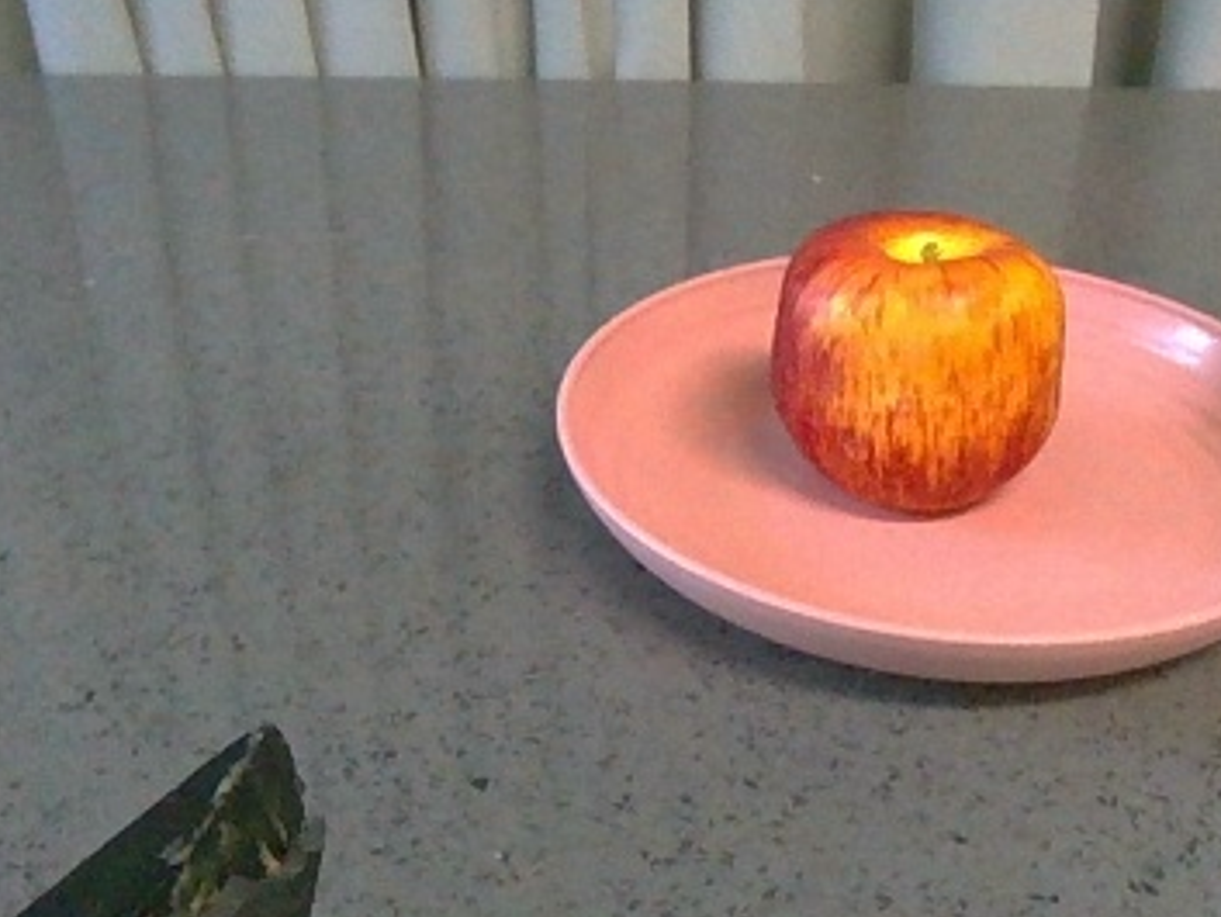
From the viewpoint of this photo, the apple is three hundred five millimetres away.
The apple measures sixty-seven millimetres across.
The plate near 1191,489 has a depth from the camera of three hundred forty-seven millimetres.
